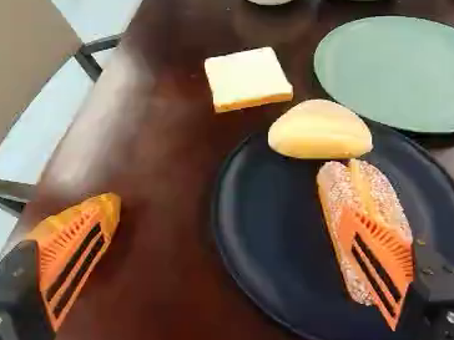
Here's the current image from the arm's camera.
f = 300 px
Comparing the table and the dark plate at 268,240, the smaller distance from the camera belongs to the dark plate.
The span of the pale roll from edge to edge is 67 millimeters.
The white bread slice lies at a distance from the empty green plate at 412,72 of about 233 millimeters.
